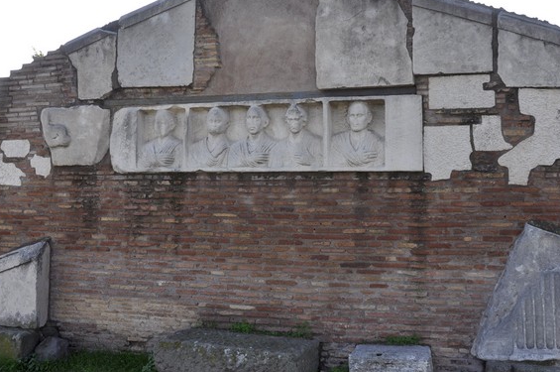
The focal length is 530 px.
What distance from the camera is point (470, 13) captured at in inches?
191

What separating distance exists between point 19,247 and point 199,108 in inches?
104

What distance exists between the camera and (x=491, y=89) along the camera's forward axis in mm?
4841

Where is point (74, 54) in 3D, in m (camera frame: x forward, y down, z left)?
(5.93, -1.47, 2.28)

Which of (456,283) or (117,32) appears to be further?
(117,32)

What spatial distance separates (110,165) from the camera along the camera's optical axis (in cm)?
583

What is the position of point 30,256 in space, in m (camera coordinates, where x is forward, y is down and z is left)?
(5.85, 0.77, 2.72)

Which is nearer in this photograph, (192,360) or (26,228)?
(192,360)

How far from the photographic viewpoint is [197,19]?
18.4 feet

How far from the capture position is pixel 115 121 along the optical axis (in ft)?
19.0

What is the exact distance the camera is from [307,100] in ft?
17.2

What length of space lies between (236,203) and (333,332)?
1598 millimetres

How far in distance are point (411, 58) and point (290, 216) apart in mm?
1912

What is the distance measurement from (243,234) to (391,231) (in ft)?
4.86

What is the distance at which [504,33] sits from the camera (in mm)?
4781

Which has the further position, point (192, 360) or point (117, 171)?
point (117, 171)

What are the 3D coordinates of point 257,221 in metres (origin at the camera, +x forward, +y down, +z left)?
(5.39, 0.36, 0.23)

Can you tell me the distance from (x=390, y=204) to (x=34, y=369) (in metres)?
4.05

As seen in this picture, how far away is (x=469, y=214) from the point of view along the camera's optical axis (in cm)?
488

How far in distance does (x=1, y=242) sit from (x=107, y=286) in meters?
1.43

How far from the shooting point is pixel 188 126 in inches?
222
